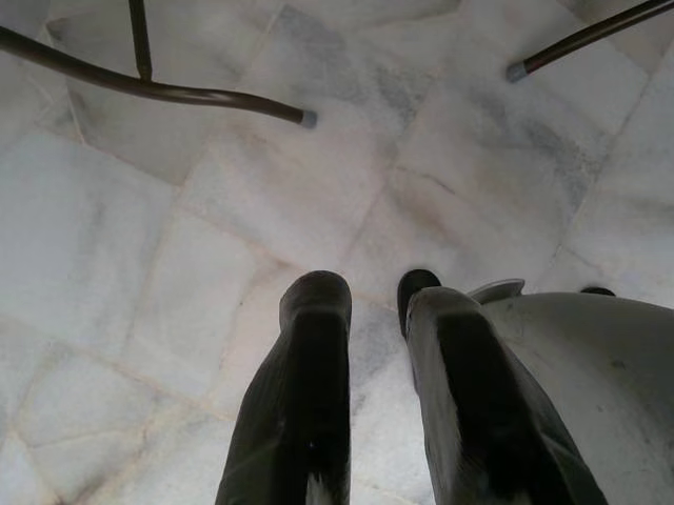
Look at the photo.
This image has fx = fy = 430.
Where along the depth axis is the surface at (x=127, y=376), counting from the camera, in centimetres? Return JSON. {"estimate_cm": 64.8}
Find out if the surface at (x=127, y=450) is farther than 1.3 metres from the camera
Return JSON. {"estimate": false}
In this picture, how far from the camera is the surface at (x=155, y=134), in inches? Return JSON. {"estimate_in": 26.0}
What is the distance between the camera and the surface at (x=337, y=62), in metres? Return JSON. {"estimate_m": 0.653}
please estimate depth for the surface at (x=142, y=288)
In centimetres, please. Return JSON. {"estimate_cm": 65.3}
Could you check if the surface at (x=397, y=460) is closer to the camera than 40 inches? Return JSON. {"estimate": true}
